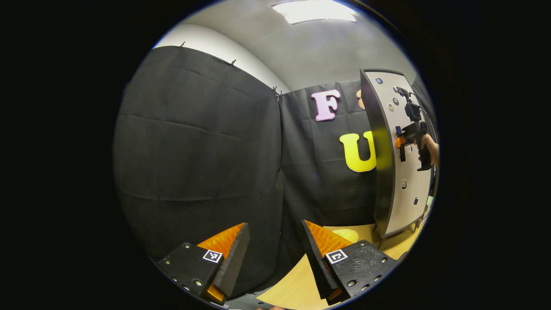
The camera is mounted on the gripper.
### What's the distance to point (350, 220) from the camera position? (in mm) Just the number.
648

